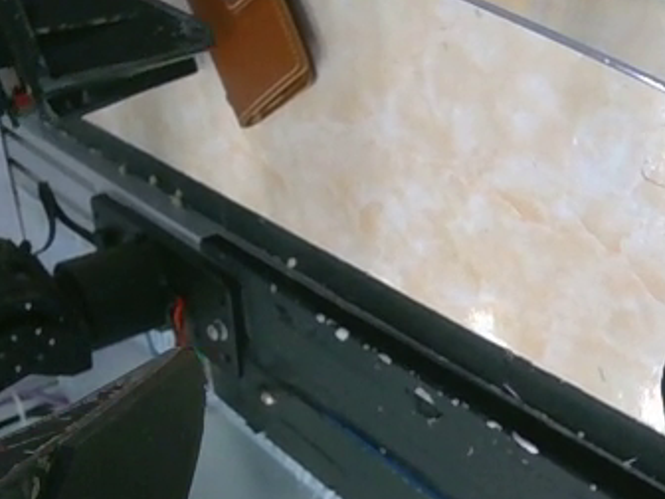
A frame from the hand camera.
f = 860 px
Tell me the distance between the surface at (477, 397) and the surface at (56, 133). In centimeters, please.
Answer:
48.1 centimetres
How far are the surface at (163, 99) and the surface at (280, 480) from each other in centimeters?
Answer:
24.9 centimetres
Any idea how far the surface at (466, 454) is from the surface at (474, 347) in centimeters?
Answer:
5.5 centimetres
Estimate how far from the lens the surface at (56, 133) is. In centimeters, please.
Answer:
73.3 centimetres
The surface at (165, 426) — depth in centimeters?
Answer:
13.0 centimetres
Which of the two, the surface at (163, 99) or the surface at (466, 454), is further from the camera?
Answer:
the surface at (163, 99)
